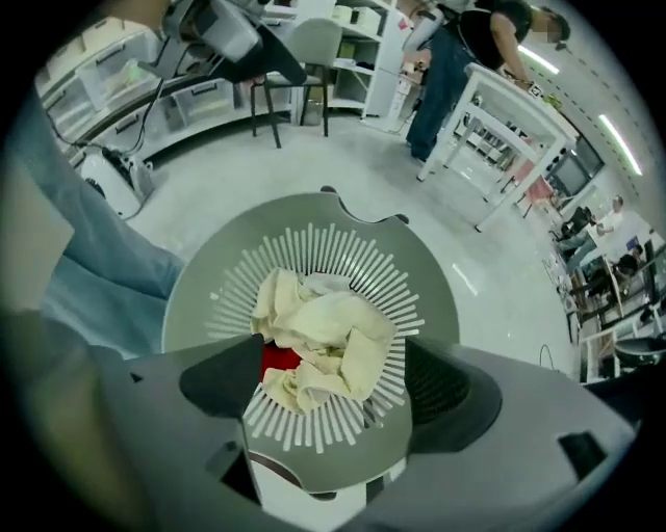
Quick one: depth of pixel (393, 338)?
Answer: Approximately 25.7 centimetres
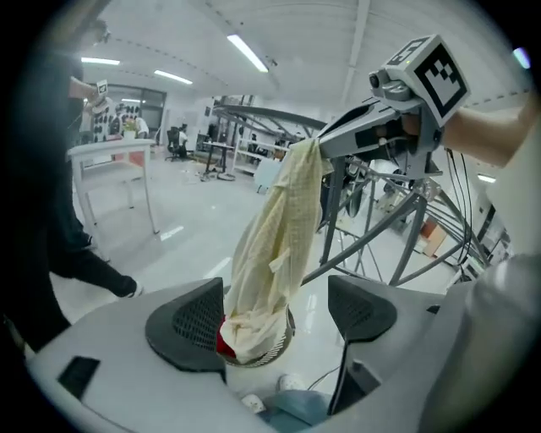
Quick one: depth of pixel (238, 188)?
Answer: Approximately 249.3 centimetres
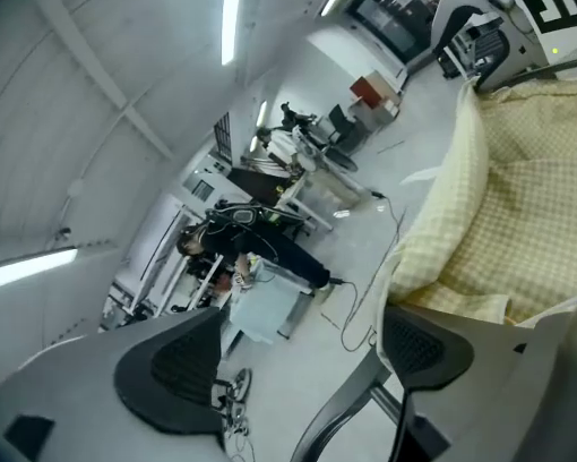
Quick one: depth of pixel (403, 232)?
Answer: Approximately 121.1 centimetres
